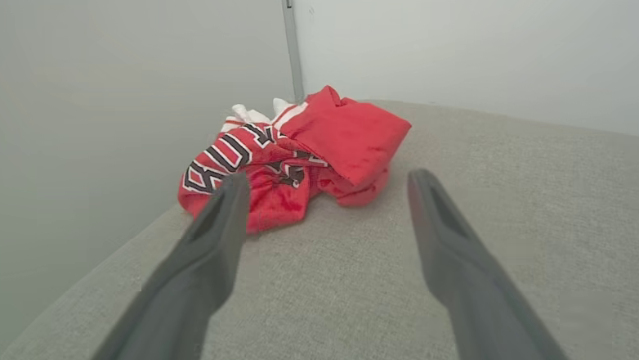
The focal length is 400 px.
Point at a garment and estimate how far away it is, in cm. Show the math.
Position in the image: (293, 155)
Edges: (179, 183), (405, 136)
Apparent size = sqrt((405 - 179)^2 + (183 - 136)^2) = 231 px
Real size: about 19.6 cm
Depth = focal length * real size / apparent size = 400 * 19.6 / 231 = 33.9 cm
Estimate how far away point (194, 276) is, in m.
0.075
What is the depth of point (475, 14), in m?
0.618
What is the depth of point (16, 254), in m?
0.452
